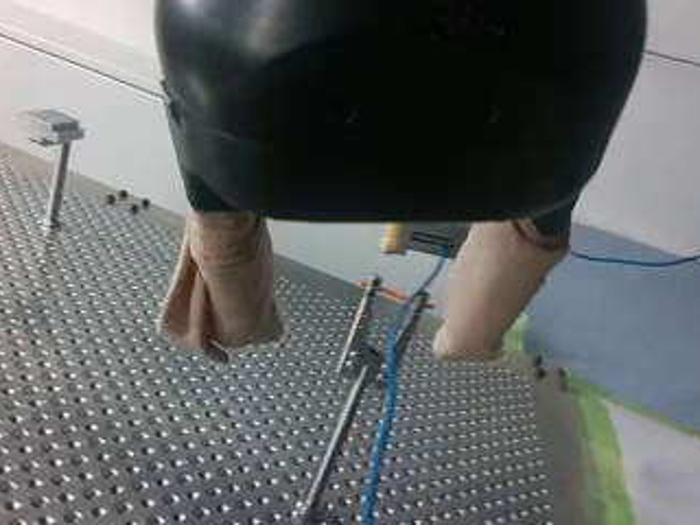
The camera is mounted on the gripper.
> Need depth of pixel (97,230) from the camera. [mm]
686 millimetres.
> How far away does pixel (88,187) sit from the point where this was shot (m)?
0.785 metres.
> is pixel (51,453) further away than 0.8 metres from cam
No.
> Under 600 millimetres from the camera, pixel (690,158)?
No.
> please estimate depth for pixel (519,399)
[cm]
66.7 centimetres.
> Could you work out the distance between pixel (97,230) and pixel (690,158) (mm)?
1098 millimetres.
